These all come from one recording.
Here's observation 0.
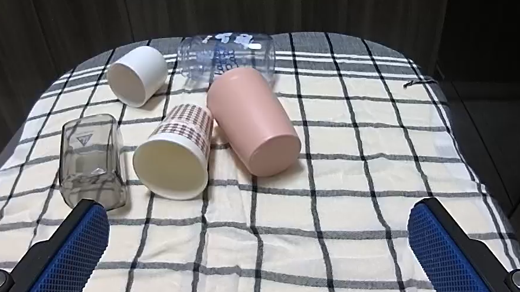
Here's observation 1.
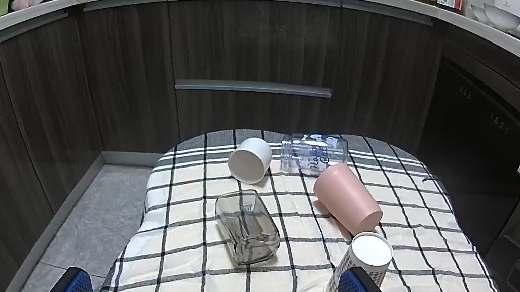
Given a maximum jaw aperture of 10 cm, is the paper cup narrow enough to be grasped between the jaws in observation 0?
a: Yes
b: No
a: Yes
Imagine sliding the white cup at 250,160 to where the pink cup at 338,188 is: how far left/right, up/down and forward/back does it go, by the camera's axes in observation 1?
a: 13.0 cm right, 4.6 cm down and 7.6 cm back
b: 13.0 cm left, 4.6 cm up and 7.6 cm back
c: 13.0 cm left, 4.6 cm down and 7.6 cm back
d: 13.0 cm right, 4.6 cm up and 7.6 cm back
a: 13.0 cm right, 4.6 cm down and 7.6 cm back
